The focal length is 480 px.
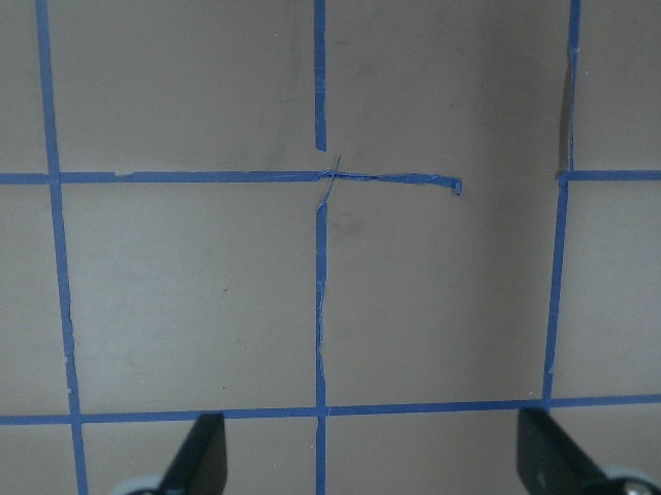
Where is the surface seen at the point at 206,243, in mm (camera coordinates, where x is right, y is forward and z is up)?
(-121, 461, 5)

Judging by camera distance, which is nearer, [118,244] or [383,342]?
[118,244]

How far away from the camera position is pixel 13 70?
423 mm

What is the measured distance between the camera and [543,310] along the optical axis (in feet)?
1.628

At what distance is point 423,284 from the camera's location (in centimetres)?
48.3

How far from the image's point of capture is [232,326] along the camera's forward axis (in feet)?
1.566

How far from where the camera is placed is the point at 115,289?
1.520ft

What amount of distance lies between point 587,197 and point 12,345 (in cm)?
58.5

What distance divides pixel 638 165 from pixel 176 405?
0.524 m

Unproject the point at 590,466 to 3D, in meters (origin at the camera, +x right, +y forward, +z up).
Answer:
(0.061, 0.112, -0.051)

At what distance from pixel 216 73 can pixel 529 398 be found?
1.496 ft

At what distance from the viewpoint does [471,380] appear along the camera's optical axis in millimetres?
504

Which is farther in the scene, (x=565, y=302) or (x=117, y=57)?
(x=565, y=302)

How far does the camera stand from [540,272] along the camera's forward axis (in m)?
0.488

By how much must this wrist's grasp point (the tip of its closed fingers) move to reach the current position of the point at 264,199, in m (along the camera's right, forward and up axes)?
(-0.076, 0.297, 0.105)

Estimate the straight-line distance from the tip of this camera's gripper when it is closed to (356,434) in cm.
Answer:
37.3

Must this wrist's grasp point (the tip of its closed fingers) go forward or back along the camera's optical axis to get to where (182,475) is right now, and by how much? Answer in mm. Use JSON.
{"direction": "back", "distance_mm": 50}

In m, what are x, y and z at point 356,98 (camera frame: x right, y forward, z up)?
(0.023, 0.447, 0.141)

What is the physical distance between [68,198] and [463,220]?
37.6 cm

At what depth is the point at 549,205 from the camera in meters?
0.477

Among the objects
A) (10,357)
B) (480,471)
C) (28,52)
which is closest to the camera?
(28,52)

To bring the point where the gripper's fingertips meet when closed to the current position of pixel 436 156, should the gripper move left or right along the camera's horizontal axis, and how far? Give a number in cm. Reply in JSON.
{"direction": "right", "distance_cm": 8.8}

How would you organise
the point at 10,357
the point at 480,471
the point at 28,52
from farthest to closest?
the point at 480,471
the point at 10,357
the point at 28,52

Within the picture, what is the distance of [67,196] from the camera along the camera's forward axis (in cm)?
44.5

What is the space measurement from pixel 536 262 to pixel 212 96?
0.355 meters

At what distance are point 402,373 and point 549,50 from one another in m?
0.347
